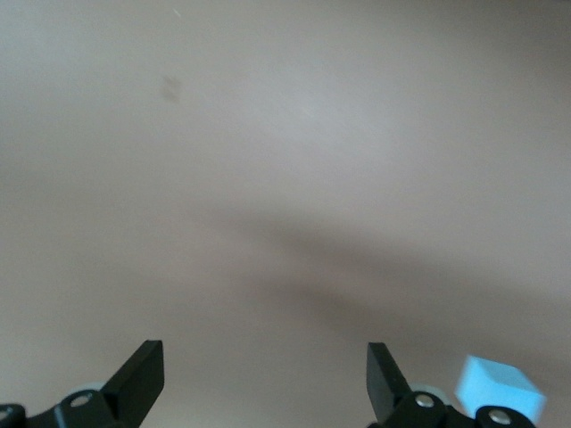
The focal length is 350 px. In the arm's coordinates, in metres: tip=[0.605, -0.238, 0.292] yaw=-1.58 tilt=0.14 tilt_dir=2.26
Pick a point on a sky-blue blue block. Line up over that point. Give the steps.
Sky-blue blue block: at (488, 382)
Spot straight below the gripper: (304, 226)
Offset right in the image ≈ 0.227 m
Offset up in the image ≈ -0.188 m
Image right, in the arm's axes = (cos(yaw), sin(yaw)) = (cos(-1.58), sin(-1.58)) = (-0.009, -1.000)
Image up, in the arm's axes = (-sin(yaw), cos(yaw)) = (1.000, -0.009)
Move = offset right × image right + offset up × image up = 0.227 × (-0.009, -1.000) + (-0.188) × (1.000, -0.009) = (-0.190, -0.225) m
New position = tip + move = (0.605, -0.238) + (-0.190, -0.225) = (0.415, -0.463) m
Distance to move = √((-0.190)² + (-0.225)²) = 0.294 m
Already lined up (within 0.02 m)? 0.294 ≥ 0.02, so no
